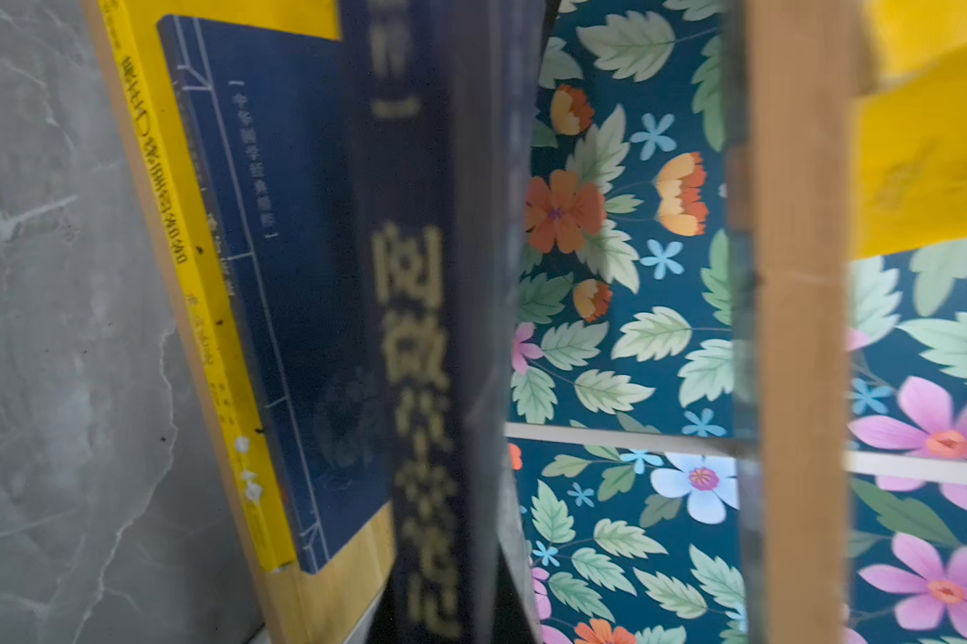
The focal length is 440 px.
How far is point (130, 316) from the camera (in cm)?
16.7
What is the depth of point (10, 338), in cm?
13.9
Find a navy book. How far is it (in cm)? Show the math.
Location: (255, 80)
Opposite edges: (247, 26), (366, 523)
Size in the image = √((366 − 247)² + (523 − 26)²) = 511 px
Physical size ≈ 18.3 cm
Depth = focal length × physical size / size in the image = 440 × 18.3 / 511 = 15.8 cm
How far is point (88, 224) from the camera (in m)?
0.157
